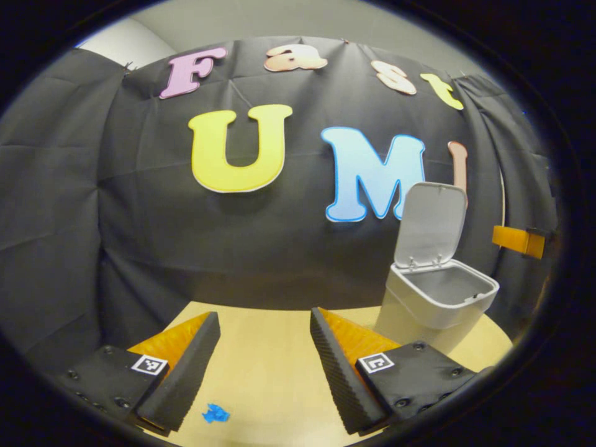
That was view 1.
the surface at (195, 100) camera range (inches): 21.8
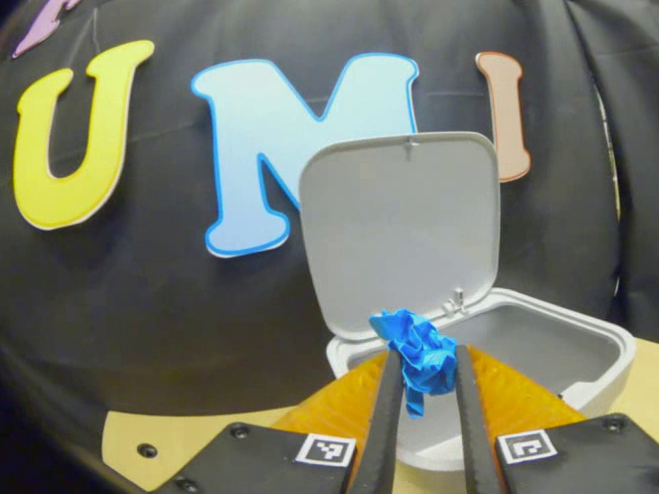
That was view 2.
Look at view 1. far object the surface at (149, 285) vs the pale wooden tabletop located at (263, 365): surface at (149, 285)
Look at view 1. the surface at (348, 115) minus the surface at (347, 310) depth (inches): -3.6
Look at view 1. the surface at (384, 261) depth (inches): 24.5
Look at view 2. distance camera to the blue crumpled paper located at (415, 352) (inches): 5.4
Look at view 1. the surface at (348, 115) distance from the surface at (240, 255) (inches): 25.9
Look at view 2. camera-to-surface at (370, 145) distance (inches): 10.2
